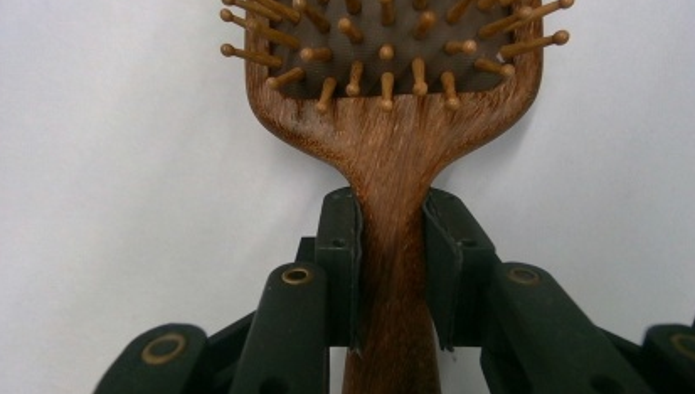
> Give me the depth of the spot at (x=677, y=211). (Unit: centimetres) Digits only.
10
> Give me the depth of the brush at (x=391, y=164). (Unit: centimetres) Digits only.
7
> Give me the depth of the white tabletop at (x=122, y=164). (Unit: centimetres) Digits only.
13
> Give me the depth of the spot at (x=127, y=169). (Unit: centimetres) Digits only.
13
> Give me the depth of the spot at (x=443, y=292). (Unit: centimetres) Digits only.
7
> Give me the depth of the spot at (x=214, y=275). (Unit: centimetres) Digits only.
12
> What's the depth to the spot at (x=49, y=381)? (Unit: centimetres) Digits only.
12
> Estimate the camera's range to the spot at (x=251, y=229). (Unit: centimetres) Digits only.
12
